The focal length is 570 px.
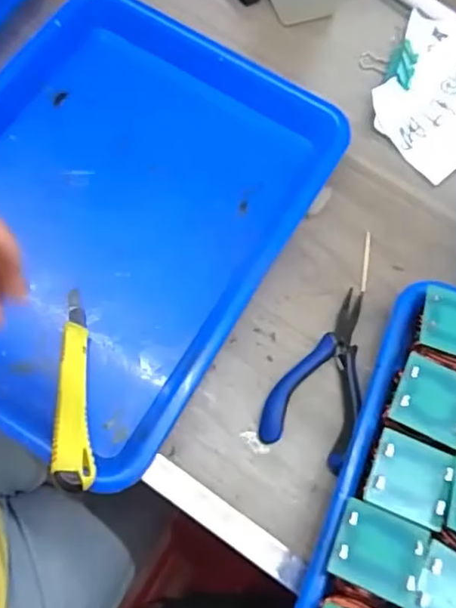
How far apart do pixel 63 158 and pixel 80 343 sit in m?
0.16

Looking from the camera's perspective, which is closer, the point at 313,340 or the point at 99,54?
the point at 313,340

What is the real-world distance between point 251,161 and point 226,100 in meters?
0.06

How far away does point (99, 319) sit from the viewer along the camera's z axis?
40.4 cm

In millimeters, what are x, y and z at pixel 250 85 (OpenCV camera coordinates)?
(17, -176, 468)

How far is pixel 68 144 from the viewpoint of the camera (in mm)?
450

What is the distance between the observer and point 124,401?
379 millimetres

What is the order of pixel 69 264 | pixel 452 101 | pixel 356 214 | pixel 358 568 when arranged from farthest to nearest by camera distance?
pixel 452 101 > pixel 356 214 > pixel 69 264 > pixel 358 568

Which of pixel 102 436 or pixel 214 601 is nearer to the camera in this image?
pixel 102 436

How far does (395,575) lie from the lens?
0.32 metres

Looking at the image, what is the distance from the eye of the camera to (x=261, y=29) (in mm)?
523

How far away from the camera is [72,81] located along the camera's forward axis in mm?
465

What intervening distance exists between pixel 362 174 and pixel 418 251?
0.08m

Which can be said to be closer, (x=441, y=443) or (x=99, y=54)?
(x=441, y=443)

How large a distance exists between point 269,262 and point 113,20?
0.24 meters

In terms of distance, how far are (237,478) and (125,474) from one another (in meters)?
0.08

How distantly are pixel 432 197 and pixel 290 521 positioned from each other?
0.914 ft

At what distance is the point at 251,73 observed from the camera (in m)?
0.46

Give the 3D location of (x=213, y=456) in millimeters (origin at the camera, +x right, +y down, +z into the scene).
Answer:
(-10, 102, 378)

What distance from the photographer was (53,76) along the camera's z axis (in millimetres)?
462

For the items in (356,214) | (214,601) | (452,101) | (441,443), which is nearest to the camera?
(441,443)

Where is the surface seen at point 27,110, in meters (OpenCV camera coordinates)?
(-0.163, -0.156, 0.454)

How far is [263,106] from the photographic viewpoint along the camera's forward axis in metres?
0.47
